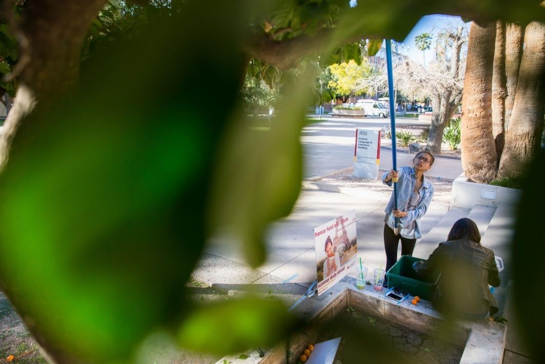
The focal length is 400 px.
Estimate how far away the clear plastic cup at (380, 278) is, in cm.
329.1
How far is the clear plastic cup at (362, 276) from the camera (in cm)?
328.1
